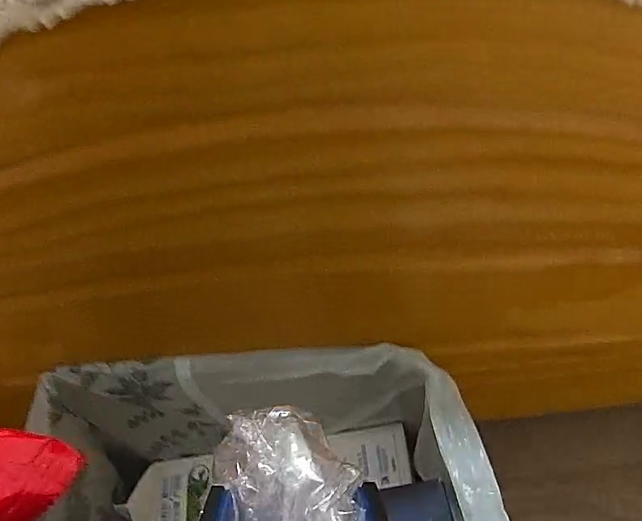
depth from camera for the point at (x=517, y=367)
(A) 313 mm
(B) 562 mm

(A) 313 mm

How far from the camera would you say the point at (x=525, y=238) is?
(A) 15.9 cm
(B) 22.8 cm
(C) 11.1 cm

(B) 22.8 cm

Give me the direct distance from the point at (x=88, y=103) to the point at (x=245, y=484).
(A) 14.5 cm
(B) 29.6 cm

(A) 14.5 cm

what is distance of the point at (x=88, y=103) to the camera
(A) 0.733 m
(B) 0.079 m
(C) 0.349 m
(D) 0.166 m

(D) 0.166 m

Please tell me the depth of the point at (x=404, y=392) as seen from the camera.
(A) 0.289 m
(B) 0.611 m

(A) 0.289 m

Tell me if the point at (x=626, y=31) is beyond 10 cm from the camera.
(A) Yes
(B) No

(A) Yes

